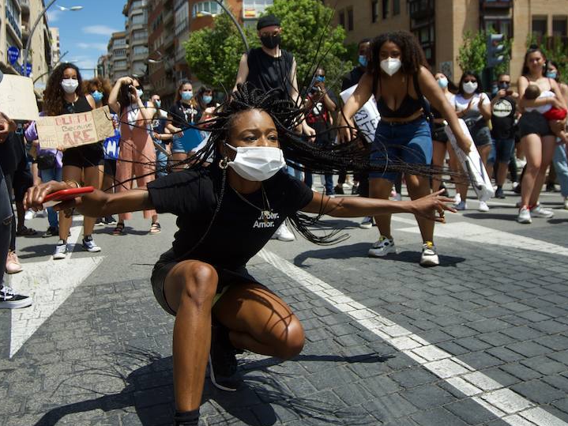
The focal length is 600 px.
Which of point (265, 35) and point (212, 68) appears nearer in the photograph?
point (265, 35)

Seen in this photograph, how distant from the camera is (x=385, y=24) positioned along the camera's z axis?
4660 centimetres

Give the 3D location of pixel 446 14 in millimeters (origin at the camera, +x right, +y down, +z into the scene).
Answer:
(10513, -13005, 39945)

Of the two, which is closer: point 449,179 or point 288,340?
point 288,340

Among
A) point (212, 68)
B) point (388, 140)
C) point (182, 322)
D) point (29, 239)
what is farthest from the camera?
point (212, 68)

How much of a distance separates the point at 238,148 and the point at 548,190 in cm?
1075

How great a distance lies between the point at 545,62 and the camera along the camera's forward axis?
8462 mm

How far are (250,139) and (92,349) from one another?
1.68m

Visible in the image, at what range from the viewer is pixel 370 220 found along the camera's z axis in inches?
316

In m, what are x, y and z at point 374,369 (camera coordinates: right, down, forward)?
(0.44, 0.77, 3.14)

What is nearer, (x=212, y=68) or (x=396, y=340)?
(x=396, y=340)

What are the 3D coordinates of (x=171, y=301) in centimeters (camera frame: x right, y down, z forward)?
(-48, 37, 254)

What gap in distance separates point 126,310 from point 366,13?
48.7m

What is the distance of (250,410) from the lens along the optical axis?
2.75m

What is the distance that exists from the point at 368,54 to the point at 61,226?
3.53m

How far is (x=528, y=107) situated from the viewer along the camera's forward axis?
806 centimetres

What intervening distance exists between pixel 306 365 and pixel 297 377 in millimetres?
143

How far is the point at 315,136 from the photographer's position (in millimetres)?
3402

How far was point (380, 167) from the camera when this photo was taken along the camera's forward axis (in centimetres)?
314

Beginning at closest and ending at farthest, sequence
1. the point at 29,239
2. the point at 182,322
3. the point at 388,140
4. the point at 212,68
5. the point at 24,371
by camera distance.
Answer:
the point at 182,322, the point at 24,371, the point at 388,140, the point at 29,239, the point at 212,68

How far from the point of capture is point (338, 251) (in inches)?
238

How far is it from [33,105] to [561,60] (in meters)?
39.6

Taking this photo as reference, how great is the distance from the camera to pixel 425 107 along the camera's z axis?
5.57 m
